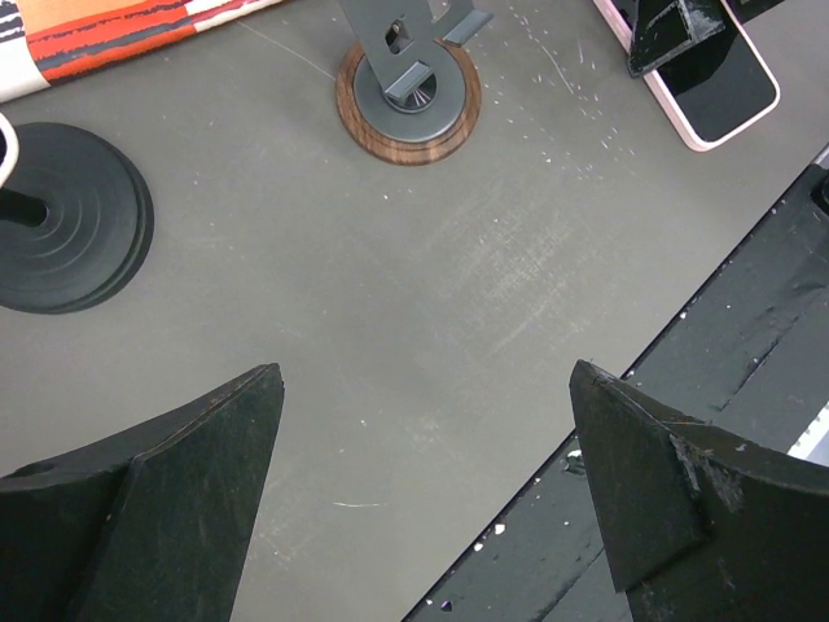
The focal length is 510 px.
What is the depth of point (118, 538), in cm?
7.2
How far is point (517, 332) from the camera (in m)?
0.33
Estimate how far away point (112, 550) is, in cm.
7.0
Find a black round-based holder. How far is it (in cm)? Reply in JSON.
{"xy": [65, 214], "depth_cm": 28.4}
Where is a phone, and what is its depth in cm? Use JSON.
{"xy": [706, 71], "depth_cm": 34.1}
